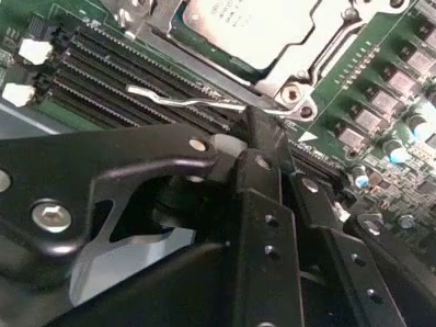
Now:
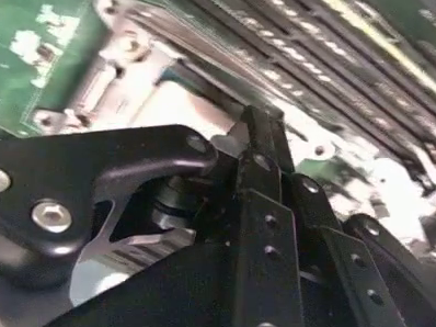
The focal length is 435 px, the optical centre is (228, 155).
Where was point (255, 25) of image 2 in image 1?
out of view
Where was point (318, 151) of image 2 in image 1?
[393, 3]
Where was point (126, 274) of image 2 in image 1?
hidden
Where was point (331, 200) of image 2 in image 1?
[411, 58]
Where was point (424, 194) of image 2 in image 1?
out of view
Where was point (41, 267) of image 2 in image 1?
on the gripper
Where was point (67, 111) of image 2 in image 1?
out of view
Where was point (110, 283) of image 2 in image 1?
hidden
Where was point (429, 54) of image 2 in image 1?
out of view
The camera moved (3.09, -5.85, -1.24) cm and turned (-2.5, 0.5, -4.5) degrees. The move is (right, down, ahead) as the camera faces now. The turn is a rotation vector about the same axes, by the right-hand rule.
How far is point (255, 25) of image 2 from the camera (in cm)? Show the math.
Same point in image 1: out of view, so can't triangulate
Estimated depth ≈ 14.5 cm
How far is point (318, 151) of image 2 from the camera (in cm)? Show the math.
Same point in image 1: (393, 3)
Lens distortion: small
Corrected for the turn = (393, 3) rotated by (2.5, -0.5, 4.5) degrees = (404, -5)
Parallax in y = -5 − 151 = -156 px
Pixels from centre = -5 − 155 = -160 px
Depth = (focal length × move down − pixels from centre × move ahead) / parallax = (435 × (-5.85) − (-160) × (-1.24)) / (-156) = (-2544.75 − 198.4) / (-156) = -2743.15 / (-156) = 17.6 cm
